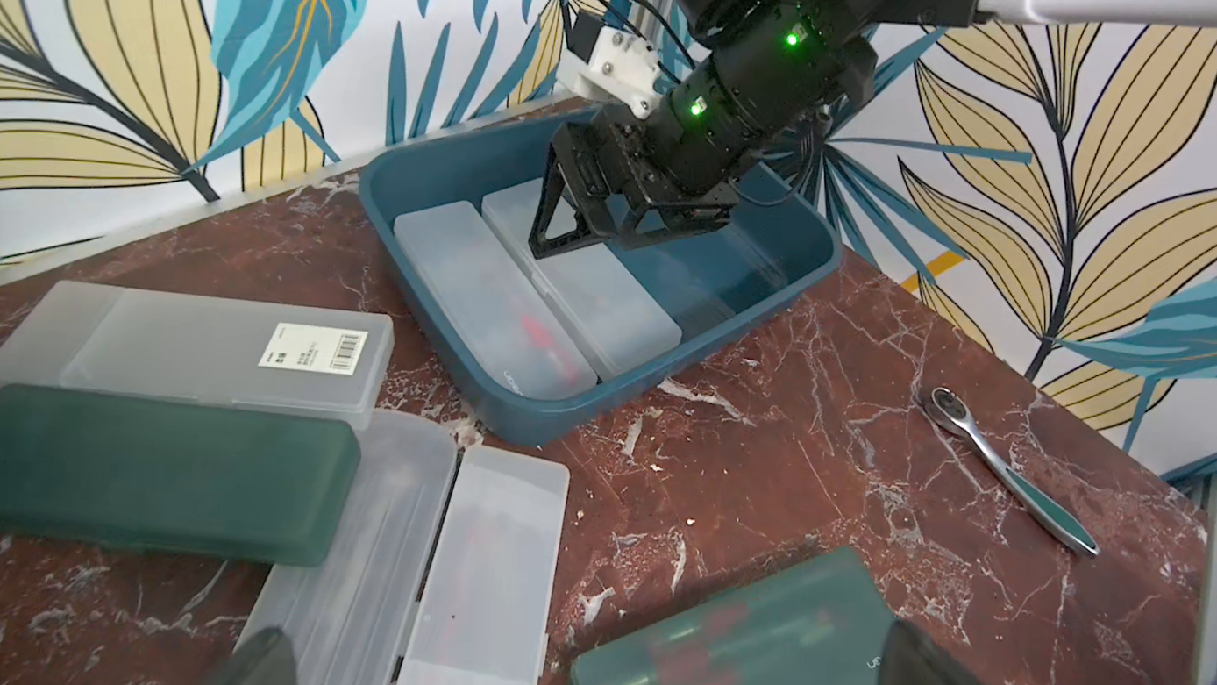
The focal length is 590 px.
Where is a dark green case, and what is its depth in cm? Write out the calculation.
Position in the image: (115, 471)
Endpoints: (130, 547), (146, 399)
Apparent size = √((146 − 130)² + (547 − 399)²) = 149 px
True size ≈ 7.5 cm
Distance from the camera = focal length × true size ÷ apparent size = 590 × 7.5 ÷ 149 = 29.7 cm
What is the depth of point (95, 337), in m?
0.353
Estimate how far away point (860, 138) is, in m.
0.648
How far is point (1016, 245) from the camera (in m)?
0.581
